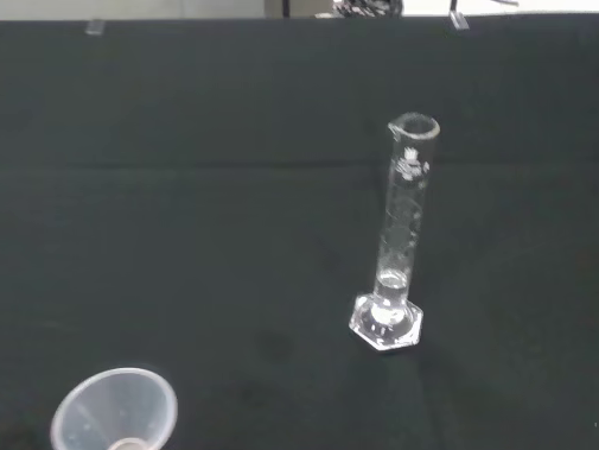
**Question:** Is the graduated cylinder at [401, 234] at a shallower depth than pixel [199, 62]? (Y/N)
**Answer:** Y

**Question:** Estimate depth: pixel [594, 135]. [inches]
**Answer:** It's roughly 31.7 inches from the lens.

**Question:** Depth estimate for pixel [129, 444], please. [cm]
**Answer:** 40.7 centimetres from the camera.

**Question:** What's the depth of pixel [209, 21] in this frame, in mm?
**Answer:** It's roughly 989 millimetres from the lens.

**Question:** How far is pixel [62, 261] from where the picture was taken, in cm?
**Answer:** Maybe 64.2 centimetres.

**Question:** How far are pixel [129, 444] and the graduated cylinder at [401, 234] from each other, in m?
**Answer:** Looks like 0.232 metres.

